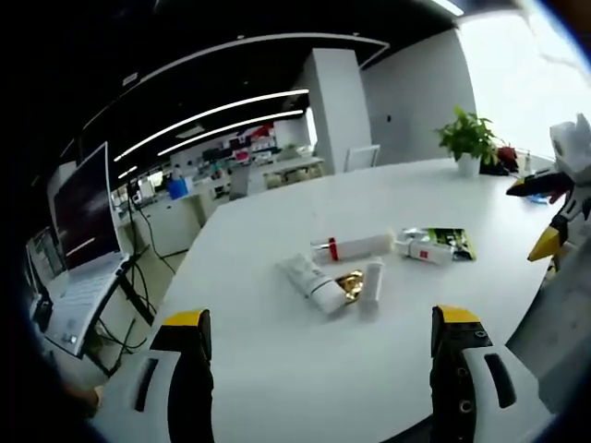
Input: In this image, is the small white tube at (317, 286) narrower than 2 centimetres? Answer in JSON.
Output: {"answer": false}
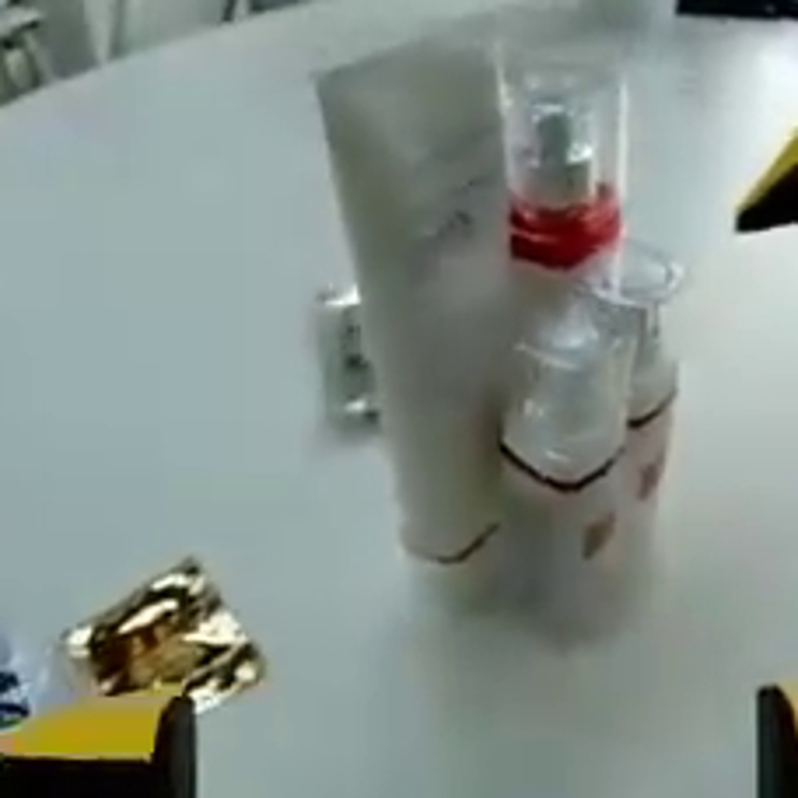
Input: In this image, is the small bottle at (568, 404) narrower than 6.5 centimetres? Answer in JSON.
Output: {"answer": true}
